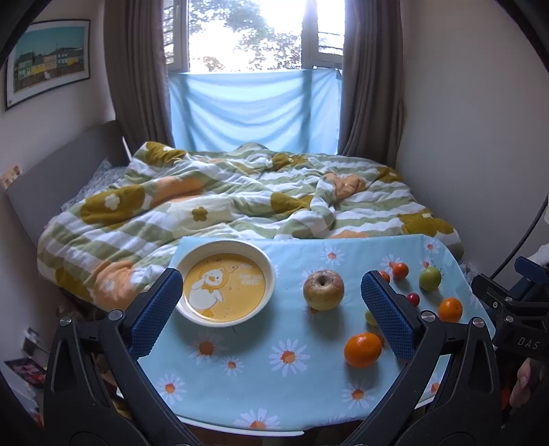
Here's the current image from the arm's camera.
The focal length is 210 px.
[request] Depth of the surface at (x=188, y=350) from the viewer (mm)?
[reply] around 274 mm
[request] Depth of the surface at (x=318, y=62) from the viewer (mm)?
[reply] around 1254 mm
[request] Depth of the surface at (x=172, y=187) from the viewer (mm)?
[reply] around 894 mm
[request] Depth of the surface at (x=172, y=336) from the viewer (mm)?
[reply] around 291 mm
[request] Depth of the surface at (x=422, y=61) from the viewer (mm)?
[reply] around 796 mm
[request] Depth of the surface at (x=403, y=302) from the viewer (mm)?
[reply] around 77 mm
